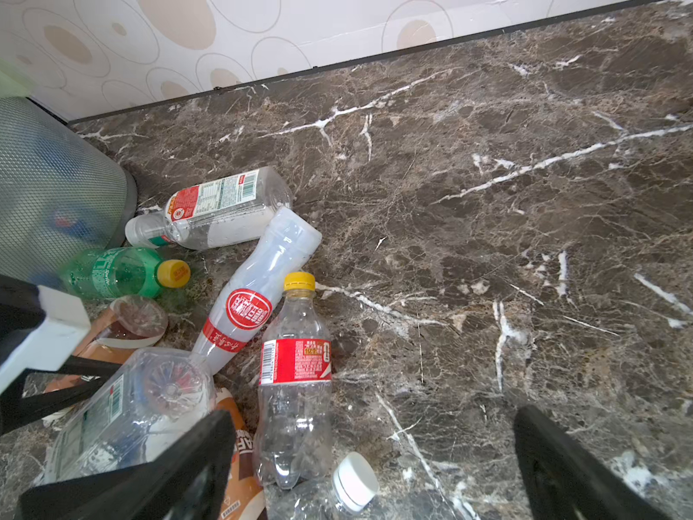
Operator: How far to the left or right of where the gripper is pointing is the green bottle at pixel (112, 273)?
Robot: 29.1 cm to the left
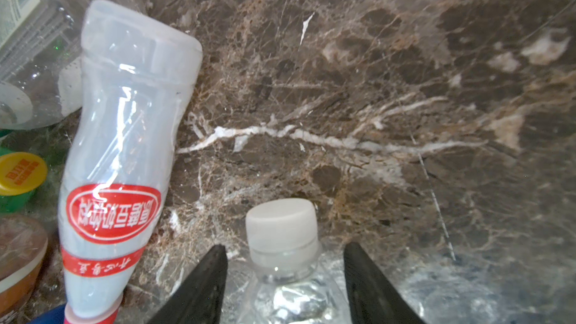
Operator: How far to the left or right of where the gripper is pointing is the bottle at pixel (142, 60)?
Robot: 6.9 cm to the left
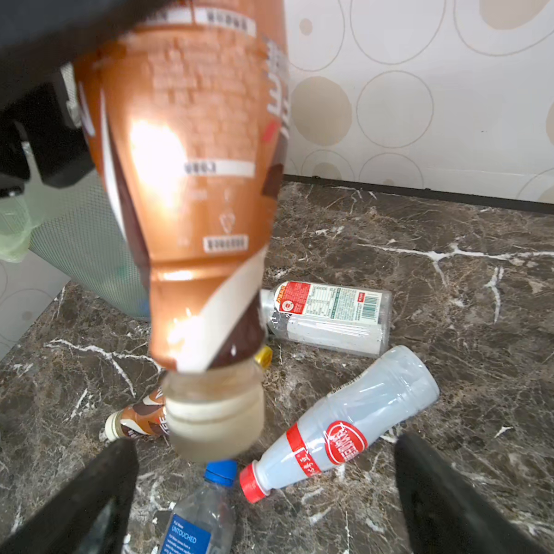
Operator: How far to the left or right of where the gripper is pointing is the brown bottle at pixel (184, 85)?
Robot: 1.9 cm to the left
